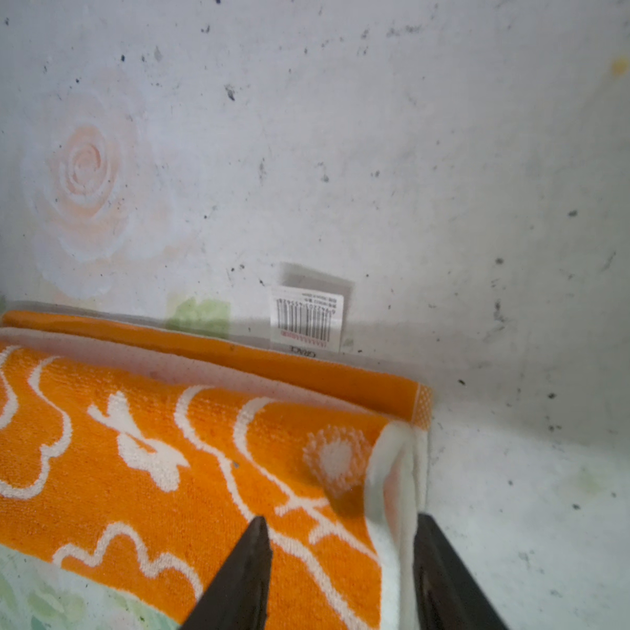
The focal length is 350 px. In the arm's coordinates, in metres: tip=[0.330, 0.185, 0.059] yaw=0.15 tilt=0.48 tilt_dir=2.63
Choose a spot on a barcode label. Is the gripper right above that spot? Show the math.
Barcode label: pixel (307, 319)
Spot straight below the gripper: (353, 505)
Offset right in the image ≈ -0.031 m
Offset up in the image ≈ 0.046 m
Image right, in the arm's axes = (cos(yaw), sin(yaw)) = (cos(0.15), sin(0.15)) = (0.989, 0.149)
Image up, in the arm's axes = (-sin(yaw), cos(yaw)) = (-0.149, 0.989)
Move = offset right * image right + offset up * image up = -0.031 * (0.989, 0.149) + 0.046 * (-0.149, 0.989) = (-0.038, 0.041) m
Target = tip + move = (0.330, 0.185) + (-0.038, 0.041) = (0.292, 0.226) m
Length of the move = sqrt((-0.038)^2 + 0.041^2) = 0.056 m
Lined up (within 0.02 m)? 0.056 >= 0.02, so no
